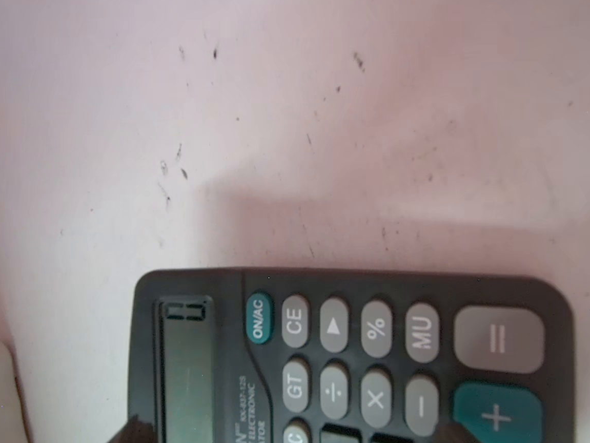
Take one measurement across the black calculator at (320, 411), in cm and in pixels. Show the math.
Actual span ≈ 15.2 cm
Edge pixels: (126, 411), (574, 411)
Span in the image = 574 − 126 = 448 px
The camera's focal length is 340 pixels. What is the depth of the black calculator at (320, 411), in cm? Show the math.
Depth = focal length × actual span ÷ span in the image = 340 × 15.2 ÷ 448 = 11.5 cm
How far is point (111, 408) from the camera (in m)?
0.215
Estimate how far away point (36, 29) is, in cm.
23.3
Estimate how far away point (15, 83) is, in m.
0.249
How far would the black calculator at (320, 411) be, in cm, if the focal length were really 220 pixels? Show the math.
Depth = focal length × actual span ÷ span in the image = 220 × 15.2 ÷ 448 = 7.5 cm
